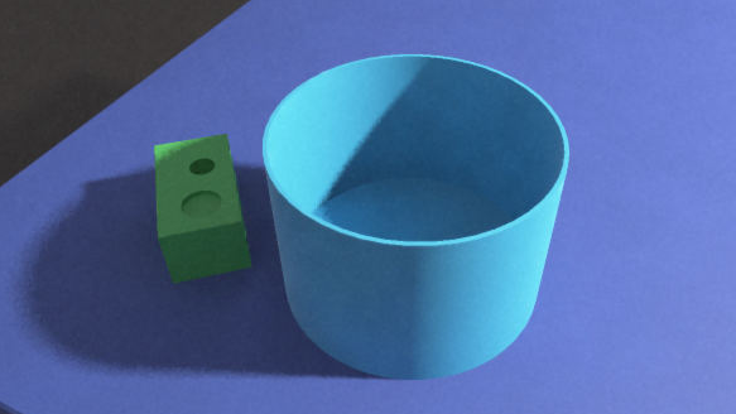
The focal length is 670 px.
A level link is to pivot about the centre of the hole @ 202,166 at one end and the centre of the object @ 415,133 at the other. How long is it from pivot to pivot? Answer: 15 cm.
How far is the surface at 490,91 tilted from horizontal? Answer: 90 degrees.
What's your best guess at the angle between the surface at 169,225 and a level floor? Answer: 0 degrees.
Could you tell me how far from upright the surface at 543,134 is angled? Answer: 0 degrees.
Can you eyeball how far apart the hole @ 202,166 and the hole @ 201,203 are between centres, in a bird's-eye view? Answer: 4 cm.
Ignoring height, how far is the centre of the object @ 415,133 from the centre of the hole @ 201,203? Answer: 13 cm.
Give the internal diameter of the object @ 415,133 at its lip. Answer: 16 cm.
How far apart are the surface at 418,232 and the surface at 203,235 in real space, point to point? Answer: 14 cm.
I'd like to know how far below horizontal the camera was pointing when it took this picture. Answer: 44 degrees.
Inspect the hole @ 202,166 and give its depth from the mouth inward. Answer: 1 cm.
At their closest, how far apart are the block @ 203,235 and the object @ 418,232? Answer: 2 cm.
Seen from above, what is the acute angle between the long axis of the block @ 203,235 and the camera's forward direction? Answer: 13 degrees.
